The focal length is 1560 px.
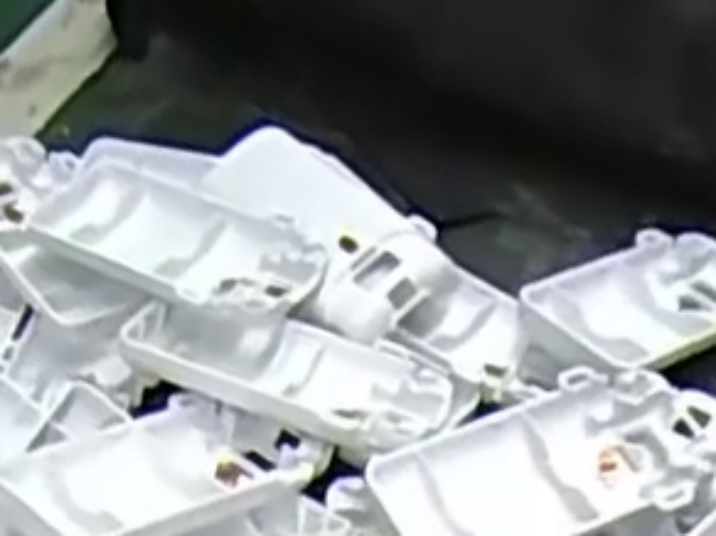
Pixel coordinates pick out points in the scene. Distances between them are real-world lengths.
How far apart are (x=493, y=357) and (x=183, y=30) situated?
0.21 meters

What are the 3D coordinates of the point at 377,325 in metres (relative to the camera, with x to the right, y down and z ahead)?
(0.006, 0.018, 0.478)

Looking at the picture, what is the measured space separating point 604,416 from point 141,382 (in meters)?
0.14

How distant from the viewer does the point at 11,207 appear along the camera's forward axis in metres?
0.54

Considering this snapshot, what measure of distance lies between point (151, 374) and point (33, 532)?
79 millimetres

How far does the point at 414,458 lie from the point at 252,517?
0.05 m

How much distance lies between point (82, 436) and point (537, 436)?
5.07 inches

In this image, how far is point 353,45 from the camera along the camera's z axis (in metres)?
0.60

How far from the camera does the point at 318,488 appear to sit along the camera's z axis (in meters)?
0.44

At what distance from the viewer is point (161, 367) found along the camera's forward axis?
0.45m

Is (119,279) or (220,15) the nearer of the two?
(119,279)

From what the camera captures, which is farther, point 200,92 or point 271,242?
point 200,92

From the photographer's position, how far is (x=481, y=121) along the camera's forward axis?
0.59 meters

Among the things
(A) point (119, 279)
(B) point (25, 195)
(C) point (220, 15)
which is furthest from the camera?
(C) point (220, 15)

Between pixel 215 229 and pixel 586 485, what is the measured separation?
14.3 centimetres

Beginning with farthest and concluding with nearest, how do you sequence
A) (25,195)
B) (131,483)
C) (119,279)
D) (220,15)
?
(220,15), (25,195), (119,279), (131,483)

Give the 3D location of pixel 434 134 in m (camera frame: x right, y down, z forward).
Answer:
(0.029, -0.051, 0.603)

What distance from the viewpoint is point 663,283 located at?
53.4cm

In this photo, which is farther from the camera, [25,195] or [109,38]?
[109,38]

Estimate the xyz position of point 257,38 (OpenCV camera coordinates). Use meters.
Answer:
(-0.040, -0.092, 0.623)

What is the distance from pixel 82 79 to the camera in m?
0.64

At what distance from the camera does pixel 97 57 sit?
639 millimetres

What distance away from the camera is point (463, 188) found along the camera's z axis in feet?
1.95
